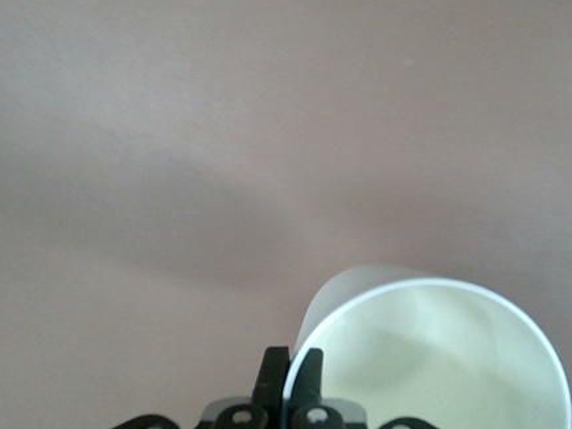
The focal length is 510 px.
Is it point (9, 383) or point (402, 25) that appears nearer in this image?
point (402, 25)

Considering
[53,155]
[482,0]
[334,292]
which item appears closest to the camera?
[334,292]

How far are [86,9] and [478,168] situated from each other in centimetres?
26.2

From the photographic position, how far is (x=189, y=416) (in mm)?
341

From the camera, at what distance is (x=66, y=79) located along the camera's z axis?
324 mm

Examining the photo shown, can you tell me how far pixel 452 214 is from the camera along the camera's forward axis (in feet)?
1.04

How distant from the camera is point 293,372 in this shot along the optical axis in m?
0.14

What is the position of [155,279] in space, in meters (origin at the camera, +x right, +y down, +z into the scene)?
(-0.082, 0.041, 0.333)

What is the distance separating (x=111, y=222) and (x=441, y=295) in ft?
0.71

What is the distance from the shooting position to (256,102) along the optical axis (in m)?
0.32

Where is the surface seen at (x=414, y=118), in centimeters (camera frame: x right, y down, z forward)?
(8.0, -6.0, 31.4)

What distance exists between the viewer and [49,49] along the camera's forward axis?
0.32 meters

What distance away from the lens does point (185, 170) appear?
325 millimetres

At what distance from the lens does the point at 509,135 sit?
311 mm

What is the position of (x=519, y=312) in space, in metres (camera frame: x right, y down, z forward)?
(0.065, 0.027, 0.137)

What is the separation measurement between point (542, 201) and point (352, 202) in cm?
12.2

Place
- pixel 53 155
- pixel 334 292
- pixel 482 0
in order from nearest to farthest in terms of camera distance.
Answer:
pixel 334 292 < pixel 482 0 < pixel 53 155

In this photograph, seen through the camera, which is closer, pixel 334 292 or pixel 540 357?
pixel 540 357

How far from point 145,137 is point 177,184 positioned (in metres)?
0.04

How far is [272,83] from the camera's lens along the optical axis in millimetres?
317

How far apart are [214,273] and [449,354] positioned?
0.17 m

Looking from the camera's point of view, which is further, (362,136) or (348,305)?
(362,136)

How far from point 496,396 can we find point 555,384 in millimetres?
31
